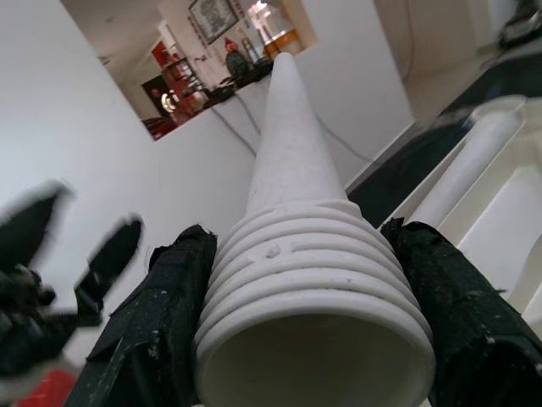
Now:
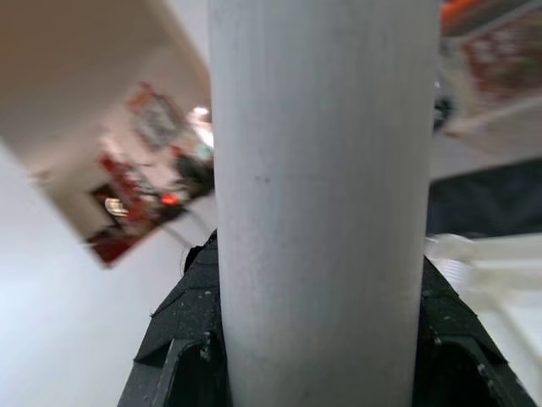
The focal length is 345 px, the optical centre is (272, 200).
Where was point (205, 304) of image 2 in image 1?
on the gripper
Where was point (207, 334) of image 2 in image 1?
on the gripper
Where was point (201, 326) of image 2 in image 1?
on the gripper
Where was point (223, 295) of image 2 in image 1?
on the gripper
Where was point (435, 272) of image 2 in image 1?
on the gripper
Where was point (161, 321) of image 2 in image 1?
on the gripper
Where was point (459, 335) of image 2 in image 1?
on the gripper
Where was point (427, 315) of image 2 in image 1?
on the gripper
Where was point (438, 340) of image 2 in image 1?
on the gripper
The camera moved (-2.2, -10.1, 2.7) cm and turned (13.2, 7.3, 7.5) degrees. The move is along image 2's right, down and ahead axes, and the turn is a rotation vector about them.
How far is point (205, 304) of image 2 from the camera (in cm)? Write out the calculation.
Same point in image 1: it moves with the camera, so can't triangulate
Estimated depth ≈ 6.5 cm
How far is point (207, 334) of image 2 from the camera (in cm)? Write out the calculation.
Same point in image 1: it moves with the camera, so can't triangulate
Estimated depth ≈ 5.9 cm
